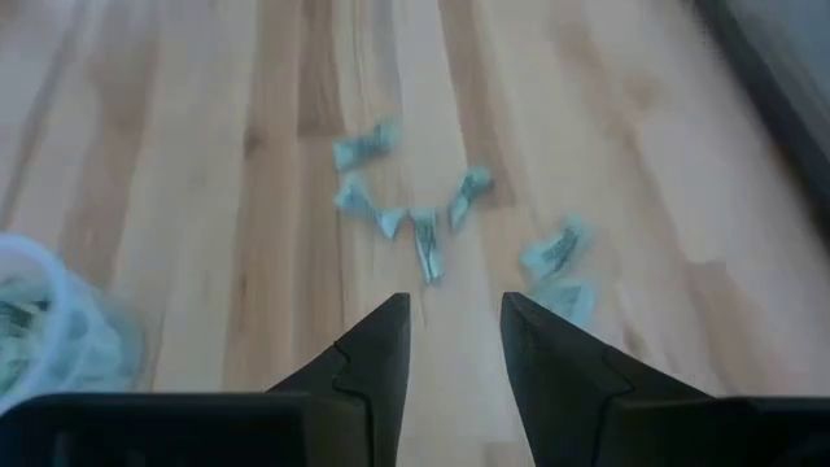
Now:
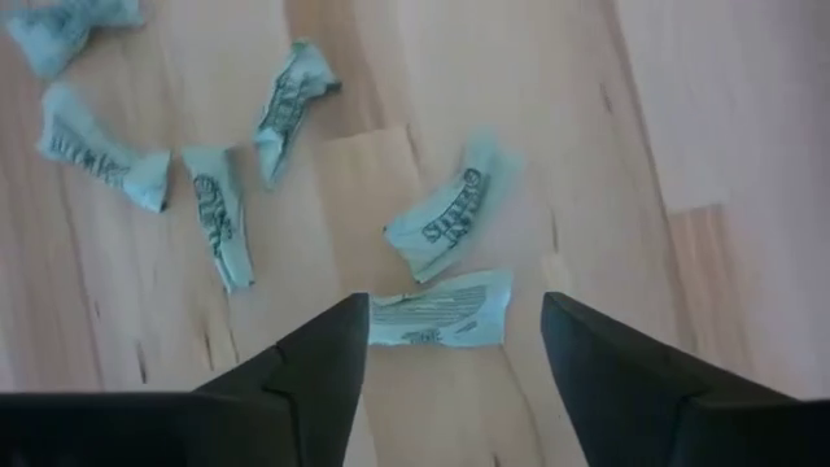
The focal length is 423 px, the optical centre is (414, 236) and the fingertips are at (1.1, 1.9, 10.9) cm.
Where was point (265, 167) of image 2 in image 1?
[455, 217]
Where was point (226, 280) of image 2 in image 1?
[427, 273]
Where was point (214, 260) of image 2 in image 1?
[425, 260]
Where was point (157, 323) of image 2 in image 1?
[379, 295]
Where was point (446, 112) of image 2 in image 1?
[551, 200]
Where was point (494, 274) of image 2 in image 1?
[584, 284]
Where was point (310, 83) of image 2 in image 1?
[480, 182]
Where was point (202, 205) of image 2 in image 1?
[421, 233]
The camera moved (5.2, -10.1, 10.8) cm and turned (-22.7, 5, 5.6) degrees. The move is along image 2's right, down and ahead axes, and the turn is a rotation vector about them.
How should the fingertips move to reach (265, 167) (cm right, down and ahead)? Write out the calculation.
In image 1: (455, 217)
Lens distortion: small
Corrected for the turn = (455, 217) rotated by (22.7, -5, -5.6) degrees = (409, 34)
Parallax in x = 409 - 265 = 144 px
Pixels from centre = 409 - 414 = -5 px
Depth = (focal length * move right - pixels from centre * move ahead) / parallax = (423 * 5.2 - (-5) * 10.8) / 144 = (2199.6 - (-54)) / 144 = 2253.6 / 144 = 15.6 cm
Right of the camera = (x - centre x) * depth / focal length = (265 - 414) * 15.6 / 423 = -5.5 cm
Down from the camera = (y - centre y) * depth / focal length = (167 - 236) * 15.6 / 423 = -2.5 cm
From the fingertips = (right, down, depth) - fingertips = (-5.5, -2.5, 15.6) - (1.1, 1.9, 10.9) = (-6.6, -4.4, 4.7) cm
Would closing now pinch that exact spot? no
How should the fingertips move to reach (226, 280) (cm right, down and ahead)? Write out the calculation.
In image 1: (427, 273)
Lens distortion: small
Corrected for the turn = (427, 273) rotated by (22.7, -5, -5.6) degrees = (385, 101)
Parallax in y = 101 - 280 = -179 px
Pixels from centre = 101 - 236 = -135 px
Depth = (focal length * move down - pixels from centre * move ahead) / parallax = (423 * (-10.1) - (-135) * 10.8) / (-179) = (-4272.3 - (-1458)) / (-179) = -2814.3 / (-179) = 15.7 cm
Right of the camera = (x - centre x) * depth / focal length = (226 - 414) * 15.7 / 423 = -7.0 cm
Down from the camera = (y - centre y) * depth / focal length = (280 - 236) * 15.7 / 423 = 1.6 cm
From the fingertips = (right, down, depth) - fingertips = (-7.0, 1.6, 15.7) - (1.1, 1.9, 10.9) = (-8.1, -0.3, 4.8) cm
Would closing now pinch that exact spot? no
